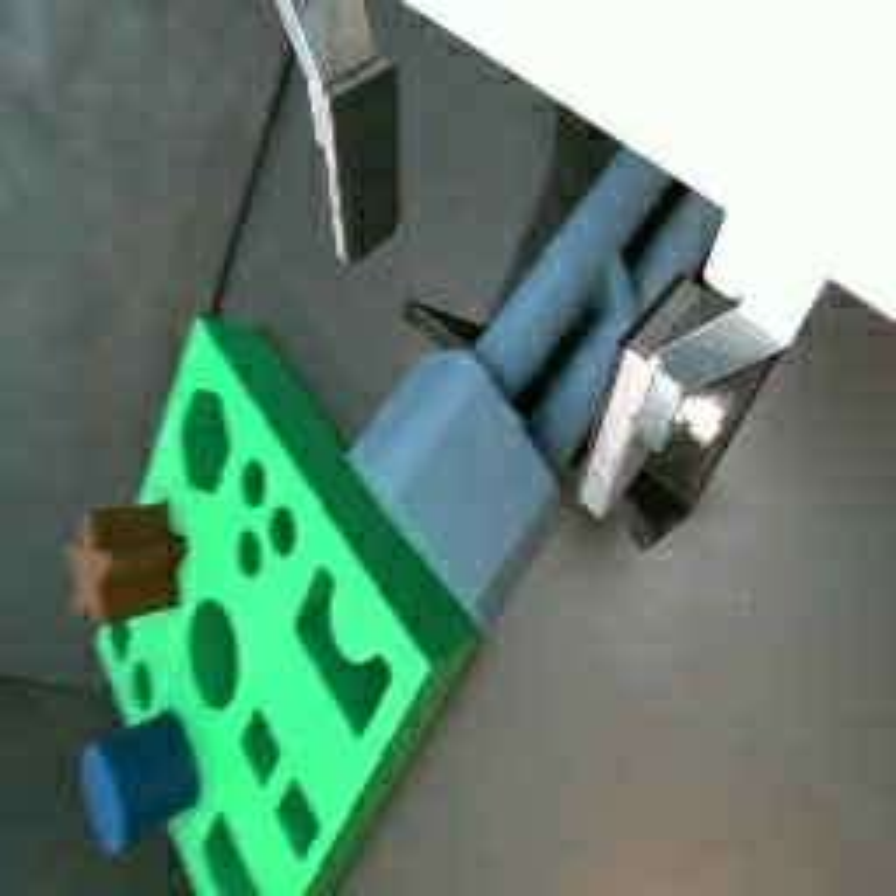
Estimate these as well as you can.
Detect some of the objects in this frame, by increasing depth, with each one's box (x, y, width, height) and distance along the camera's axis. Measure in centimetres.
blue-gray plastic holder: [354, 150, 367, 480], 16.8 cm
green shape sorter board: [98, 322, 378, 574], 30.3 cm
brown star block: [66, 504, 120, 119], 32.9 cm

